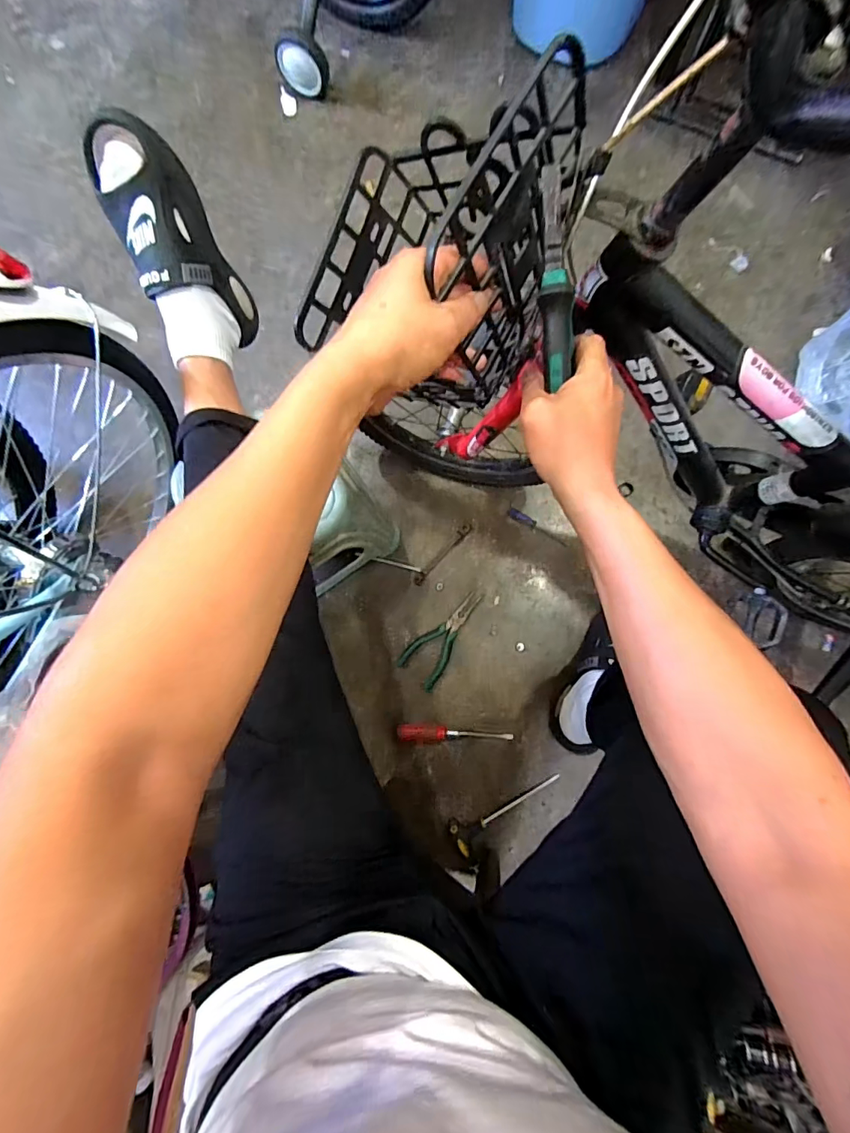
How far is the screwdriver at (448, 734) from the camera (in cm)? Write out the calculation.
Edge pixels: (396, 734), (513, 734)
Real span parallel to the image plane ≈ 20.2 cm
Apparent span = 513 − 396 = 117 px
Focal length ≈ 470 px
Depth = focal length × real span ÷ apparent span = 470 × 20.2 ÷ 117 = 81.1 cm
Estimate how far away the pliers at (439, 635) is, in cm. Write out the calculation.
Edge pixels: (482, 599), (425, 681)
Real span parallel to the image plane ≈ 17.9 cm
Apparent span = √((482 − 425)² + (681 − 599)²) = 100 px
Depth = focal length × real span ÷ apparent span = 470 × 17.9 ÷ 100 = 84.1 cm
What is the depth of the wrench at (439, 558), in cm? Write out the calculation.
Edge pixels: (471, 525), (415, 583)
Real span parallel to the image plane ≈ 15.1 cm
Apparent span = √((471 − 415)² + (583 − 525)²) = 81 px
Depth = focal length × real span ÷ apparent span = 470 × 15.1 ÷ 81 = 87.6 cm
